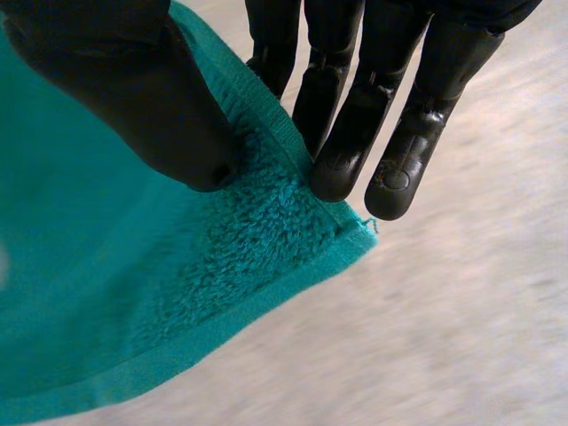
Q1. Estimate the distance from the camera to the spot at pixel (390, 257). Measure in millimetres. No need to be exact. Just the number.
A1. 564

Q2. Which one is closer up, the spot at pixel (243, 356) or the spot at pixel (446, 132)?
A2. spot at pixel (243, 356)

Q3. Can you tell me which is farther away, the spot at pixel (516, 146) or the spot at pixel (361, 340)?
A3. spot at pixel (516, 146)

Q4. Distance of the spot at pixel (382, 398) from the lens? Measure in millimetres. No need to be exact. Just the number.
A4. 514

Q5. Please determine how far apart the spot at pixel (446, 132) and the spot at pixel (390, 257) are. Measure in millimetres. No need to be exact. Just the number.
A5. 257

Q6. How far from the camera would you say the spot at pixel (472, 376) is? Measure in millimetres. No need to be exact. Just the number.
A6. 537

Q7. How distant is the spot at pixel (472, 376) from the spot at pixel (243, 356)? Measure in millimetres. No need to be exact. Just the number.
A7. 355

